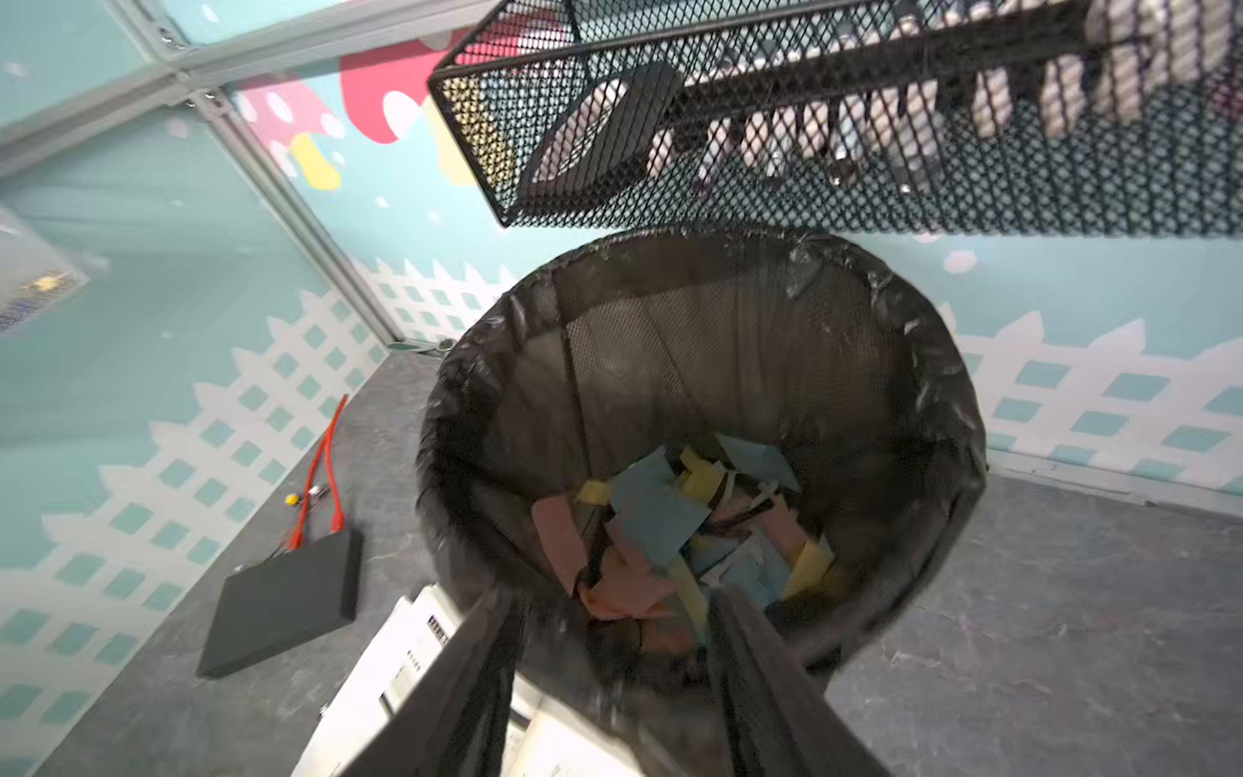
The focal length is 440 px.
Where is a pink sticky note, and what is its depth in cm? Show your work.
Pixel: (550, 511)
Endpoints: (546, 498), (574, 580)
Apparent span = √((574 - 546)² + (580 - 498)²) = 87 px
Real span ≈ 7.0 cm
Distance from the camera = focal length · real span / apparent span = 440 · 7.0 / 87 = 35.4 cm
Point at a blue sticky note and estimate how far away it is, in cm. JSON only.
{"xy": [757, 460], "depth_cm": 41.4}
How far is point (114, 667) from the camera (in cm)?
53.8
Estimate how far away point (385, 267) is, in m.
0.680
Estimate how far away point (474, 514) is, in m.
0.239
